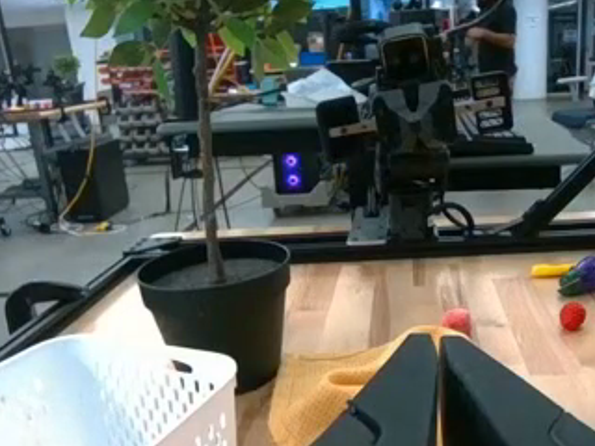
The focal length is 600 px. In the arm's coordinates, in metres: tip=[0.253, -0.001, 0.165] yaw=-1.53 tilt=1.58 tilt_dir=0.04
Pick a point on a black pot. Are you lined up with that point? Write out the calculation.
Black pot: pixel (216, 316)
Where the gripper would land if it went straight down: below the image
Offset right in the image ≈ -0.146 m
Offset up in the image ≈ 0.327 m
Image right, in the arm's axes = (cos(yaw), sin(yaw)) = (cos(-1.53), sin(-1.53)) = (0.041, -0.999)
Image up, in the arm's axes = (-sin(yaw), cos(yaw)) = (0.999, 0.041)
Move = offset right · image right + offset up · image up = -0.146 · (0.041, -0.999) + 0.327 · (0.999, 0.041) = (0.321, 0.159) m
Target = tip + move = (0.253, -0.001) + (0.321, 0.159) = (0.574, 0.158) m
Length of the move = √(0.321² + 0.159²) = 0.358 m
Lined up (within 0.02 m)? 0.358 ≥ 0.02, so no
